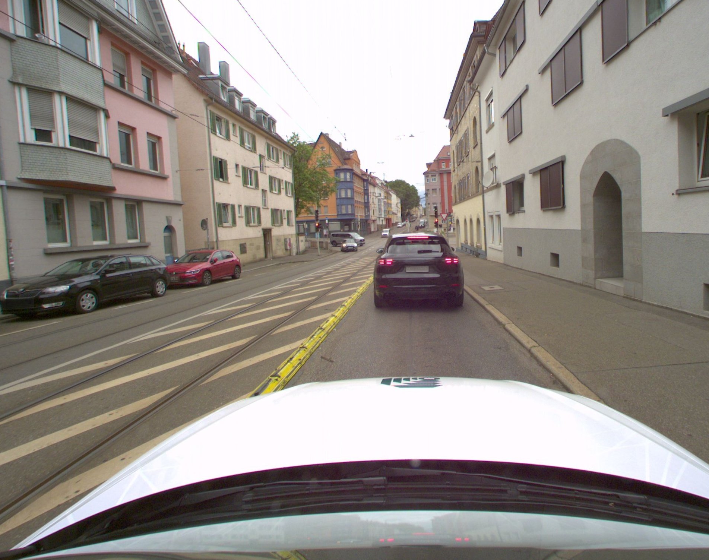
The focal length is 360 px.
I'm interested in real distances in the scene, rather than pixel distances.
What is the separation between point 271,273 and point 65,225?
8.04 meters

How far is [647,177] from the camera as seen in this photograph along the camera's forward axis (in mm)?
5571

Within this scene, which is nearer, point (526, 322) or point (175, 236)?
point (526, 322)

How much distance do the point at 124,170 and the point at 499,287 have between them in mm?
16182

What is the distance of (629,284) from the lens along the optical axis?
6427 mm

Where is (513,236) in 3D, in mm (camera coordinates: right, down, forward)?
(6535, -1750, 13957)

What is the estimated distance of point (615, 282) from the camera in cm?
711

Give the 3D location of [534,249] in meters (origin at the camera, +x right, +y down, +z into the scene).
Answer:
(6.17, -1.03, 11.58)

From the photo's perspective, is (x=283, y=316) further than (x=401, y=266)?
Yes

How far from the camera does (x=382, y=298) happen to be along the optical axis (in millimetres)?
7600

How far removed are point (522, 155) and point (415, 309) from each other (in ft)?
27.5

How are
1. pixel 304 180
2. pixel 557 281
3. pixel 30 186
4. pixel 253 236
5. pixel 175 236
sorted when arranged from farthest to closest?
pixel 304 180, pixel 253 236, pixel 175 236, pixel 30 186, pixel 557 281

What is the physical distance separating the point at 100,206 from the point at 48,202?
2139 millimetres

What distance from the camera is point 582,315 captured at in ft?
18.6

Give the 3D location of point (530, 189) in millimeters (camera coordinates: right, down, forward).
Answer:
(6086, -3074, 11503)

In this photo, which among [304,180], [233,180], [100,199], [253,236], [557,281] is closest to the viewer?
[557,281]

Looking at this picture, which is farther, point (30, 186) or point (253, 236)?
point (253, 236)

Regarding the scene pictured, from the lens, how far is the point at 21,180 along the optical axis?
12.7 m

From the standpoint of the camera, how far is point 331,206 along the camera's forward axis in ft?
250

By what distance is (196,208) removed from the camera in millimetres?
23520

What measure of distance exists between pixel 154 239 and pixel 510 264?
54.2 ft

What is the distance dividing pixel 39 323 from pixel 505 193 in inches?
600

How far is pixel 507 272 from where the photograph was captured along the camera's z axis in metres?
12.6
